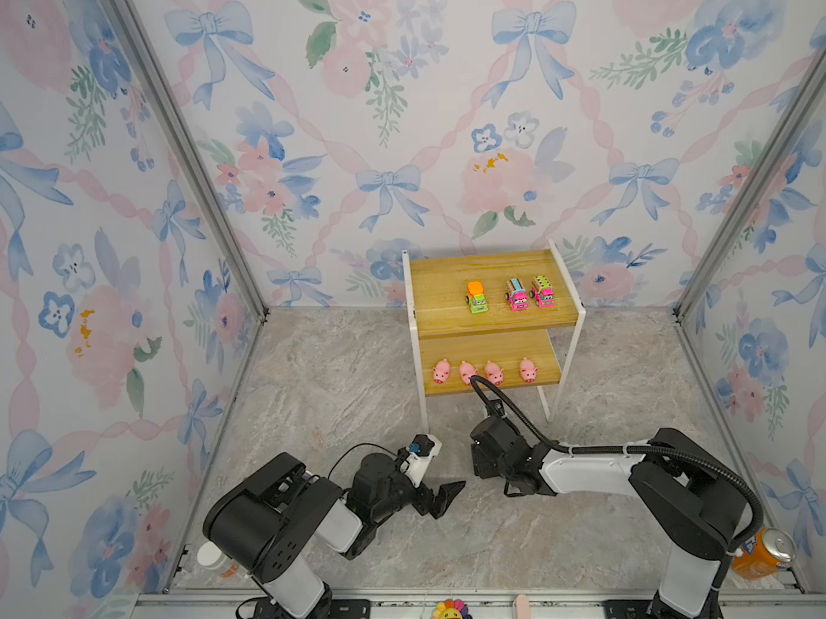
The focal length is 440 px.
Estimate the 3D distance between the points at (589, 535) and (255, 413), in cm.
77.2
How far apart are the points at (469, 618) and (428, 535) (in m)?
0.157
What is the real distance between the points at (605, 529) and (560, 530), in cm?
8.8
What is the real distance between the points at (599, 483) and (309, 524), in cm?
37.5
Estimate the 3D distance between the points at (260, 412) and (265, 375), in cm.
10.8
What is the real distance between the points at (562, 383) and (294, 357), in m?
0.667
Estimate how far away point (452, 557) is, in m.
0.830
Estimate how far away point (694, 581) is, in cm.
57.8
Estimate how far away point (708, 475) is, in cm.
50.8
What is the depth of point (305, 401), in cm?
104.4
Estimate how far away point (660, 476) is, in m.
0.497
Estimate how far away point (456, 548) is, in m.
0.841
